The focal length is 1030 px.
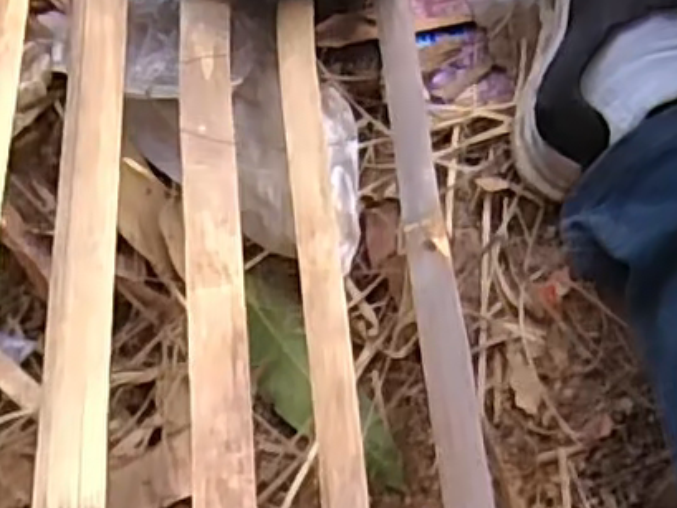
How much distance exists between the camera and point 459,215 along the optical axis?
703 mm

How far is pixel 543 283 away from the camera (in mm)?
674

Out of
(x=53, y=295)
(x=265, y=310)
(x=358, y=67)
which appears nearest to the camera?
(x=53, y=295)

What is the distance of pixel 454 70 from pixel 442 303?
22.7 cm

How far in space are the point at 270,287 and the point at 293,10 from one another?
20.4 centimetres

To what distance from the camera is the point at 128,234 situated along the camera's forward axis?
0.695m

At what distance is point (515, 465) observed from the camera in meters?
0.635

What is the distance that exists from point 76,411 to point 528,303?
0.932 feet

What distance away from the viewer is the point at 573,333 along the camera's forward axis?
0.663 meters

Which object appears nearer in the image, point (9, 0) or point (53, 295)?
point (53, 295)

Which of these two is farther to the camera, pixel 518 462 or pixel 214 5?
pixel 214 5

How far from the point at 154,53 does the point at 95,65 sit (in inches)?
2.15

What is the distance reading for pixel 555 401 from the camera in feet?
2.137

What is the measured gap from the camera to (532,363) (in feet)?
2.127

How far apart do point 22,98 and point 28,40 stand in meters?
0.053

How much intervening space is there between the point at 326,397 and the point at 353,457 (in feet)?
0.123

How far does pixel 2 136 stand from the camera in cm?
65.3

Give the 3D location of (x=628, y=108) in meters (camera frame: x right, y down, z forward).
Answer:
(0.183, -0.092, 0.639)

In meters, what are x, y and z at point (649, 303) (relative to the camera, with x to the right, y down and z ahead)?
(0.184, 0.029, 0.606)

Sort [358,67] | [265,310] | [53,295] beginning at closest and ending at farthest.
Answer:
[53,295] → [265,310] → [358,67]

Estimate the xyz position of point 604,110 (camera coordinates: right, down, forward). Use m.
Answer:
(0.171, -0.092, 0.648)

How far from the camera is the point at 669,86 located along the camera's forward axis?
62.9 centimetres
